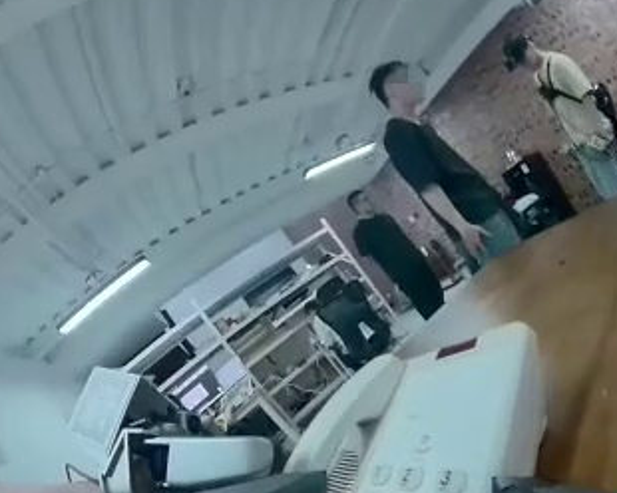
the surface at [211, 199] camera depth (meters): 3.7
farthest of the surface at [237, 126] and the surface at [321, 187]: surface at [321, 187]
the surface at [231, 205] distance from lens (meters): 4.0
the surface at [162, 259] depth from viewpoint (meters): 3.7
